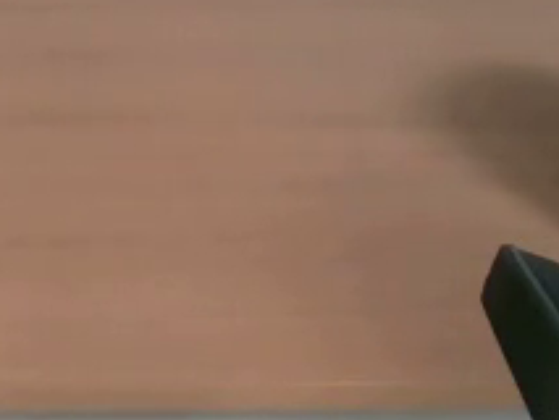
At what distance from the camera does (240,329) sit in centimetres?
41.5

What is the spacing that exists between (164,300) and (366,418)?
0.113 metres

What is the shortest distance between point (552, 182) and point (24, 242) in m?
0.316

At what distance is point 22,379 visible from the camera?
1.212ft

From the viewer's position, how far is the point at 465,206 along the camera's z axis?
53.0 cm

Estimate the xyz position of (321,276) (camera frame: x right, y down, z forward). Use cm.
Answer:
(2.0, 3.5, 45.7)

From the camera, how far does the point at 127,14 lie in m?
0.752

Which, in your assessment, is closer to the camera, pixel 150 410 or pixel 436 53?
pixel 150 410

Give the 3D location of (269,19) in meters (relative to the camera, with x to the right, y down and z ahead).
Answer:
(-0.013, -0.158, 0.759)

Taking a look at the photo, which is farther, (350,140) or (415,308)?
(350,140)

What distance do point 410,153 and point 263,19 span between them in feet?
0.787

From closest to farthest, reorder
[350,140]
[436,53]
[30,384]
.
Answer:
[30,384] → [350,140] → [436,53]

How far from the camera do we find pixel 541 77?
2.266 feet

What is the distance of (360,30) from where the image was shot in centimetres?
75.4

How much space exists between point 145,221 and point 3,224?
0.080m

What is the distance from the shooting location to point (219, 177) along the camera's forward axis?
53.2cm

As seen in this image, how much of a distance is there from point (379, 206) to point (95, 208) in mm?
163

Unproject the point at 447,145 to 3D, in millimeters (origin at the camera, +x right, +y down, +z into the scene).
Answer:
(104, -39, 592)

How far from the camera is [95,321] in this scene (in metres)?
0.408

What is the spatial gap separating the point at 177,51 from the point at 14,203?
24.3 cm

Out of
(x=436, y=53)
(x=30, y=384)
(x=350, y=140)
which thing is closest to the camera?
(x=30, y=384)

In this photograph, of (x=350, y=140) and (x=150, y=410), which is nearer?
(x=150, y=410)

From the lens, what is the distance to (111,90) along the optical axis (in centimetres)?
62.0
